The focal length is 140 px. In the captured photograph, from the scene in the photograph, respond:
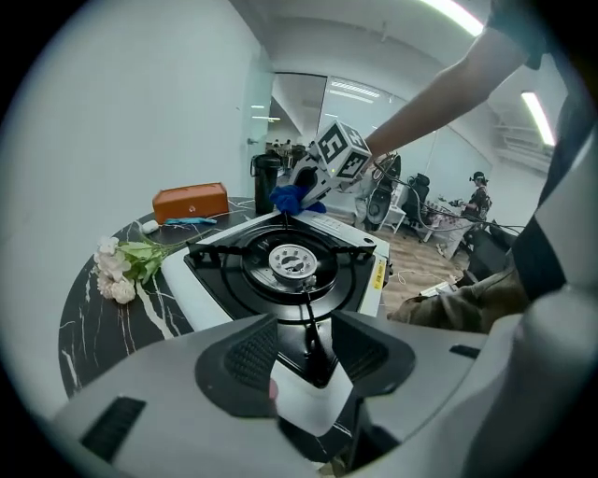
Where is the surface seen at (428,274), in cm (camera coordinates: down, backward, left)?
(44.6, -149.1, -170.7)

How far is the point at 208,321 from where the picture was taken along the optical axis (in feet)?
0.36

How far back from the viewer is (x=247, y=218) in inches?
17.70

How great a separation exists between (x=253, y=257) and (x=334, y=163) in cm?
19.7

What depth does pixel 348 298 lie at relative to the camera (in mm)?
159

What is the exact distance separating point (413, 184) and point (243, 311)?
325.0 cm

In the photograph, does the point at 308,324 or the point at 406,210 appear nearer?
the point at 308,324

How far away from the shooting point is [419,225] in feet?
7.51

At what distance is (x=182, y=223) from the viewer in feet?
1.21

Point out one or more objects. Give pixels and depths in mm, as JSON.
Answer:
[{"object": "burner", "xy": [291, 261], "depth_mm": 195}]

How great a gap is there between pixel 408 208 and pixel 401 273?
152.7cm

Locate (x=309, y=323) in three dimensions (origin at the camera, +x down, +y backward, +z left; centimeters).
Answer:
(8.3, -13.0, -0.8)

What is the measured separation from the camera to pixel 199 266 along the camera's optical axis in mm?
154

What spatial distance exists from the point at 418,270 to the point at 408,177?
1.83 metres

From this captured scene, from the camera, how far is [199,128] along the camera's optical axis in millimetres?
855

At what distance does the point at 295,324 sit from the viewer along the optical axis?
0.435 ft

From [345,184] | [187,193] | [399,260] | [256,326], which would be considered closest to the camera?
[256,326]

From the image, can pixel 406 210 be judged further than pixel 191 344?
Yes
